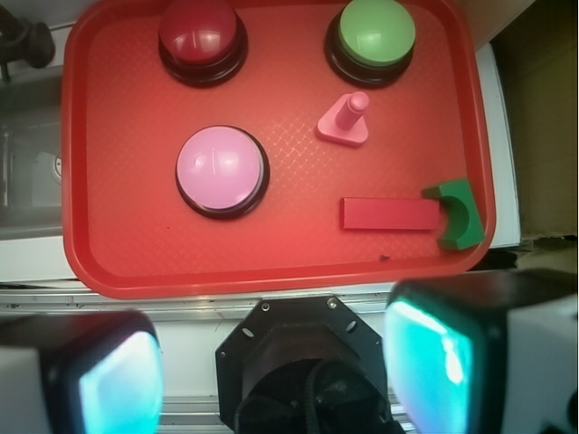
distance camera to the bolt near (346, 120) - 266 mm.
distance from camera to the surface at (176, 387) - 278 mm.
which farther the surface at (183, 169) or the surface at (423, 42) - The surface at (423, 42).
the surface at (374, 221)–the bolt near (346, 120) distance - 95 mm.
the surface at (185, 169) z-depth - 254 mm.
viewer distance to the surface at (390, 121) - 289 mm.
